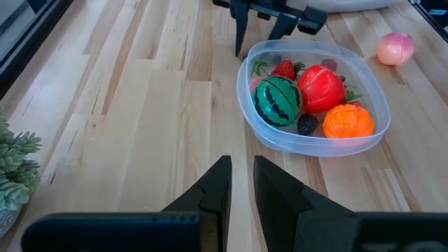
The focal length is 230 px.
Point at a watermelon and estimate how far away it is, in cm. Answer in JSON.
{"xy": [276, 94], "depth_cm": 24.1}
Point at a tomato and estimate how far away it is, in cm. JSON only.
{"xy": [319, 83], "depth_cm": 25.6}
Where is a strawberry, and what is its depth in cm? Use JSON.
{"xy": [285, 68], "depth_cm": 29.4}
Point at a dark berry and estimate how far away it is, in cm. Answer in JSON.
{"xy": [306, 123], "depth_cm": 26.6}
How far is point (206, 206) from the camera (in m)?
0.060
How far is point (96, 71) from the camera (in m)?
0.332
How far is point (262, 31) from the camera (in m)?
0.413
